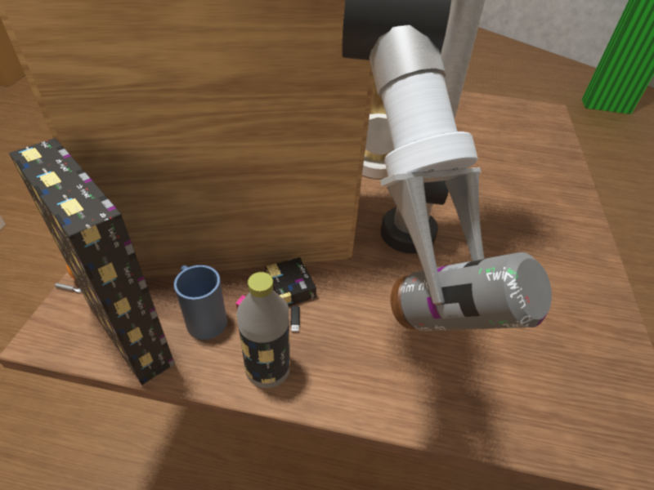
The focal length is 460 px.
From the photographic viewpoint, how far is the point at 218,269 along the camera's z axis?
0.837 m

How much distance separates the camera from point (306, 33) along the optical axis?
0.567 meters

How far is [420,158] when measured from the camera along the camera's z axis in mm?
393

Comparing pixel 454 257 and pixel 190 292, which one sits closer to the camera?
pixel 190 292

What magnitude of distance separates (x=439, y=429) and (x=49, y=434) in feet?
3.992

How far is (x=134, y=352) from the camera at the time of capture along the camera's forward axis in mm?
623

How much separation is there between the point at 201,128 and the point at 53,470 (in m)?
1.160

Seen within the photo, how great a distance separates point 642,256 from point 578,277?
1.410m

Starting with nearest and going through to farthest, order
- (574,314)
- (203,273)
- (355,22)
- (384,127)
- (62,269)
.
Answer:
(355,22)
(203,273)
(574,314)
(384,127)
(62,269)

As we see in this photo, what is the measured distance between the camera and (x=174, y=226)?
2.457 ft

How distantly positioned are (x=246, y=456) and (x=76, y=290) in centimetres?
77.4

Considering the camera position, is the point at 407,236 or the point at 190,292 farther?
the point at 407,236

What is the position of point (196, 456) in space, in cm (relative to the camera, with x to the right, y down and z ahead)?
(-37.2, 60.3, 130.8)

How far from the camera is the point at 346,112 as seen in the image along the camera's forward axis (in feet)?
2.144

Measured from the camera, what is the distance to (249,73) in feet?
1.938

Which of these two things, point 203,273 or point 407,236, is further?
point 407,236

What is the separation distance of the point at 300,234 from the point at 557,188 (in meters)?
0.650

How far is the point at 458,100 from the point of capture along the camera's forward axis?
0.716 meters

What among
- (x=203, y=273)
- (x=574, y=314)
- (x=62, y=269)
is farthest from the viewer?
(x=62, y=269)

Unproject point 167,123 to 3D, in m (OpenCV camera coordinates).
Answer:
(-0.216, -0.164, 0.620)

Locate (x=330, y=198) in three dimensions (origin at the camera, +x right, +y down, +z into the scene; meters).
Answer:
(0.006, -0.077, 0.763)

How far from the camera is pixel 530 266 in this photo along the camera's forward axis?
0.368 metres

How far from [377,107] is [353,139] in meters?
0.309
